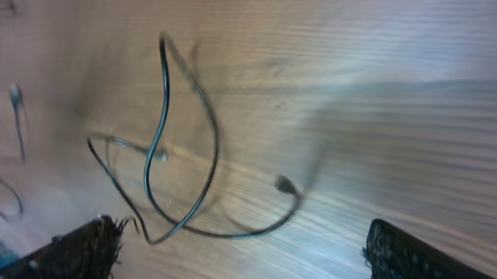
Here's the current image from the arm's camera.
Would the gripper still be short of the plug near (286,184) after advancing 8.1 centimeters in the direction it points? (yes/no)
yes
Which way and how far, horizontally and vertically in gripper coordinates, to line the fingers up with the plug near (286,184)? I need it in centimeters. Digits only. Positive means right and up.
[4.2, -8.7]
